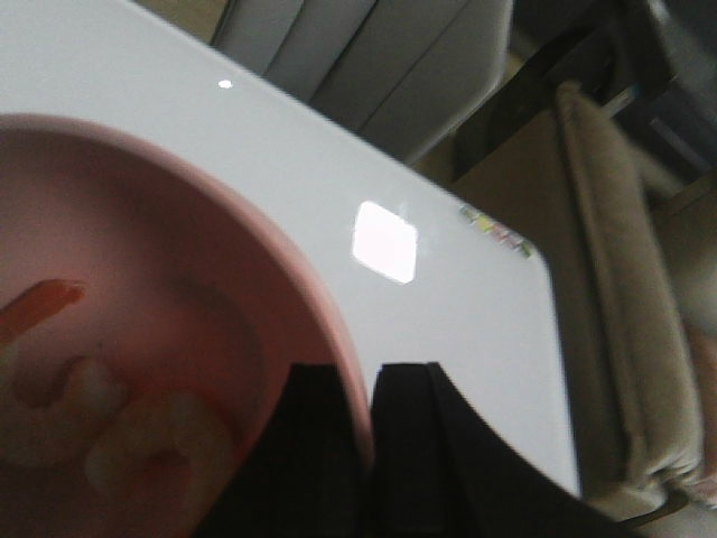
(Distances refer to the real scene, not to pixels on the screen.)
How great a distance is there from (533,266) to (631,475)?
1.171 feet

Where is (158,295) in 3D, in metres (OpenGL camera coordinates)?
(-0.059, -0.012, -0.166)

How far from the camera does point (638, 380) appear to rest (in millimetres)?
933

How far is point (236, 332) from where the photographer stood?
16.3 centimetres

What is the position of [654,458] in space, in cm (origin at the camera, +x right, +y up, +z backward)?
(45.2, -30.6, -83.9)

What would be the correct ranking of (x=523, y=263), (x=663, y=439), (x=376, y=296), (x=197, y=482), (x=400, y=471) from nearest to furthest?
(x=400, y=471) → (x=197, y=482) → (x=376, y=296) → (x=523, y=263) → (x=663, y=439)

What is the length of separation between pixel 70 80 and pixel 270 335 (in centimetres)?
43.4

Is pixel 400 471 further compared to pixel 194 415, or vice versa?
pixel 194 415

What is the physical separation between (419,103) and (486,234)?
0.410 metres

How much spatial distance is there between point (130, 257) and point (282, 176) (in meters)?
0.436

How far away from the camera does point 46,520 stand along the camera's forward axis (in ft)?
0.504

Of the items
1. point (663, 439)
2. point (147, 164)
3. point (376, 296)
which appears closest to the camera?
point (147, 164)

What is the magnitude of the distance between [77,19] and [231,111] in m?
0.160

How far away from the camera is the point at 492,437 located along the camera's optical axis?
88 mm

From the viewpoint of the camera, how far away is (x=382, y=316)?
1.884ft

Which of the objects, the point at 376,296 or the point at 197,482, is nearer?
the point at 197,482

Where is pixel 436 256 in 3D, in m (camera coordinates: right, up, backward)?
(0.100, 0.000, -0.680)

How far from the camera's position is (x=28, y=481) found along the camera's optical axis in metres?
0.156

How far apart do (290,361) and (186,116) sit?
45.0cm

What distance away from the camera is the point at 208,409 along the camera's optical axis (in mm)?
165

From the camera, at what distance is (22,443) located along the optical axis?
0.513 feet

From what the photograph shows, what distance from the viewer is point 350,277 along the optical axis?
57.4 cm

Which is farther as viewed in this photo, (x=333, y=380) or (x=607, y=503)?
(x=607, y=503)
